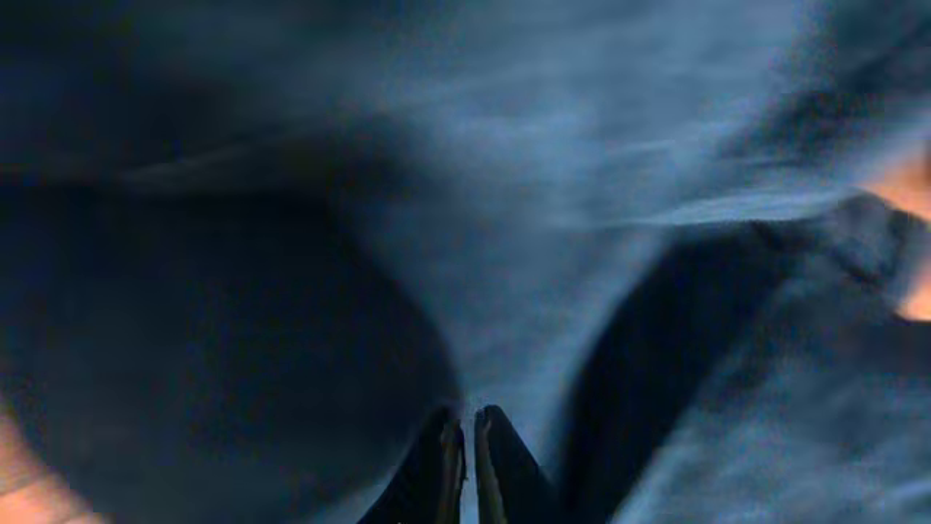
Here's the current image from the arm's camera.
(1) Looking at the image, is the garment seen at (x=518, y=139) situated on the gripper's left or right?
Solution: From what I can see, right.
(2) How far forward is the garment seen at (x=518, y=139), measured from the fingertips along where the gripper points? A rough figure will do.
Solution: Roughly 7 cm.
